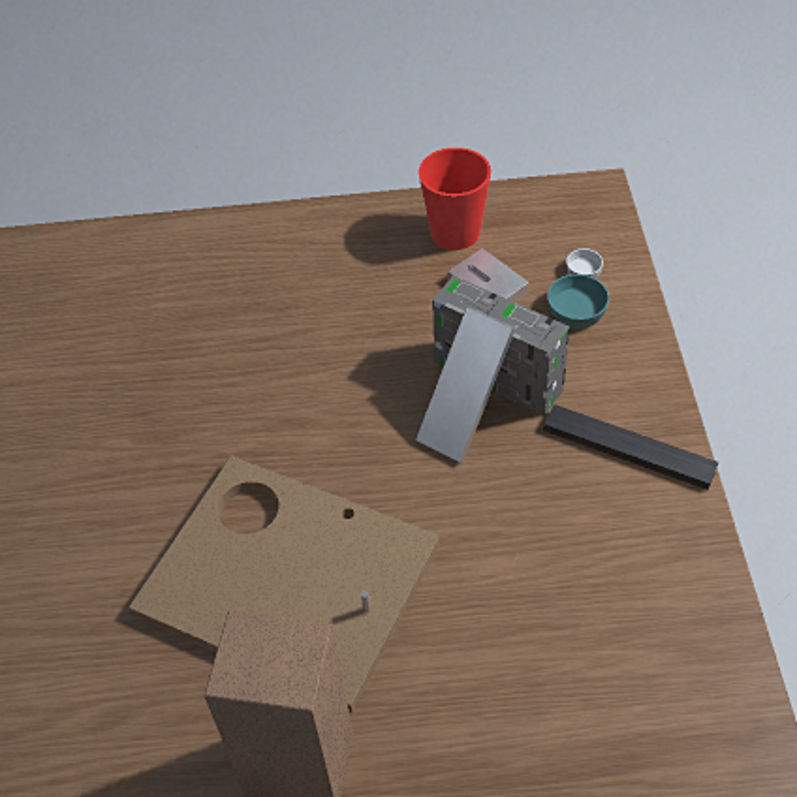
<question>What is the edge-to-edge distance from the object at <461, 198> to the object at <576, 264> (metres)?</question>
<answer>0.09</answer>
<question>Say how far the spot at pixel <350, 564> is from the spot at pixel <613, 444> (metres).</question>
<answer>0.25</answer>
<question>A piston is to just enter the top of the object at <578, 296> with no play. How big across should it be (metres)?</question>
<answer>0.05</answer>
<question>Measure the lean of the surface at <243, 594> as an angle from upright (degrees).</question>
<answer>90</answer>
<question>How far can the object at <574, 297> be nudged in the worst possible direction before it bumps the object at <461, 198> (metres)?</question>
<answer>0.10</answer>
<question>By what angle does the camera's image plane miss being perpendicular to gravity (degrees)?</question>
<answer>38</answer>
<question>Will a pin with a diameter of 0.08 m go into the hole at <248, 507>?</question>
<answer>No.</answer>
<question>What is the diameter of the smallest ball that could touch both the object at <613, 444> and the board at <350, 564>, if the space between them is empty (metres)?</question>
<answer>0.15</answer>
